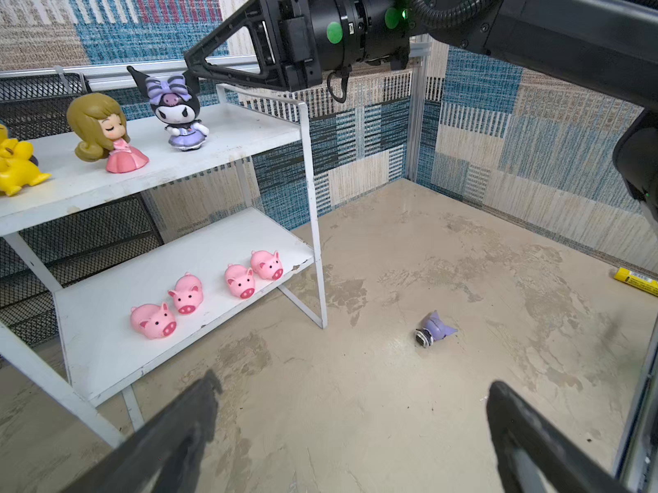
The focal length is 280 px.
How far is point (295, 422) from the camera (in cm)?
38.9
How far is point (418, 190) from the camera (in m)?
0.927
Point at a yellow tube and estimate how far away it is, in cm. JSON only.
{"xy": [635, 279], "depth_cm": 56.3}
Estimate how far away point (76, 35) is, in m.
0.399
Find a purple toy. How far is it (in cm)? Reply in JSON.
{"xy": [435, 331], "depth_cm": 46.5}
